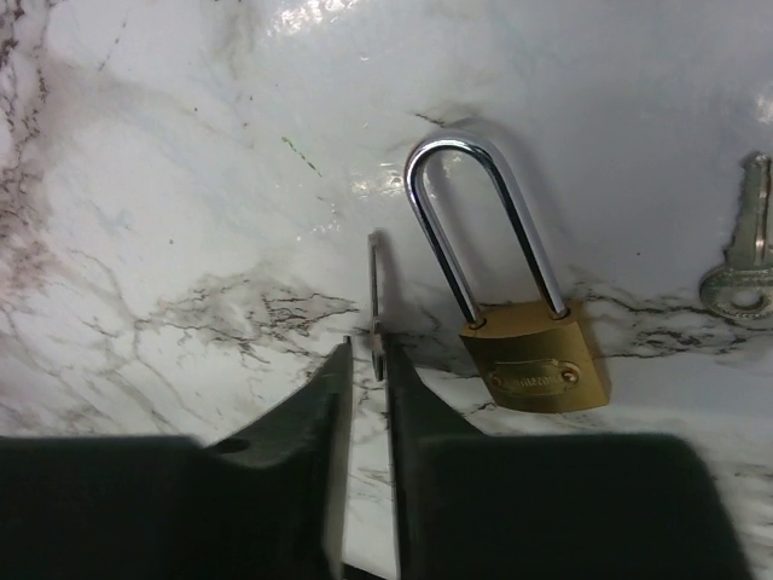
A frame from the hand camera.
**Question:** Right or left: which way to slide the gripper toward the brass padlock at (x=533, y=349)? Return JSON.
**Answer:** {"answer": "right"}

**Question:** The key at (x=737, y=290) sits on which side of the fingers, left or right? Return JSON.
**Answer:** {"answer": "right"}

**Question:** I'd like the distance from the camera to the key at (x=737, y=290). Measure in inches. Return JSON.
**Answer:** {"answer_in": 3.6}

